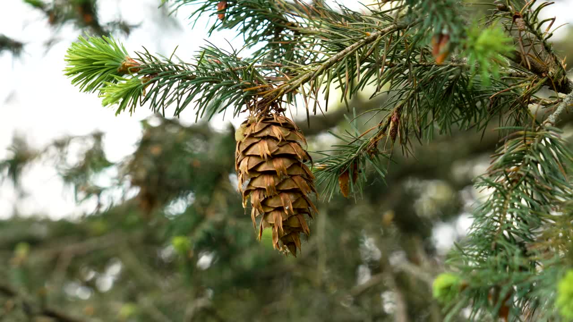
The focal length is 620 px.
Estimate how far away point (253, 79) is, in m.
0.310
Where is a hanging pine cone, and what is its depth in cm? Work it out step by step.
Location: (275, 178)
Endpoints: (262, 115), (294, 255)
Span in pixels = √((294 − 262)² + (255 − 115)²) = 144 px
True span ≈ 7.2 cm
Distance from the camera = focal length × true span / span in pixels = 620 × 7.2 / 144 = 31.0 cm
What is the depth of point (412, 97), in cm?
32.9
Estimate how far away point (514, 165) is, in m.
0.294
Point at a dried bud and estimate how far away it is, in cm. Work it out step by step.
Location: (347, 179)
Endpoints: (342, 195), (354, 163)
Span in pixels = √((354 − 342)² + (195 − 163)²) = 34 px
True span ≈ 1.9 cm
Distance from the camera = focal length × true span / span in pixels = 620 × 1.9 / 34 = 34.6 cm
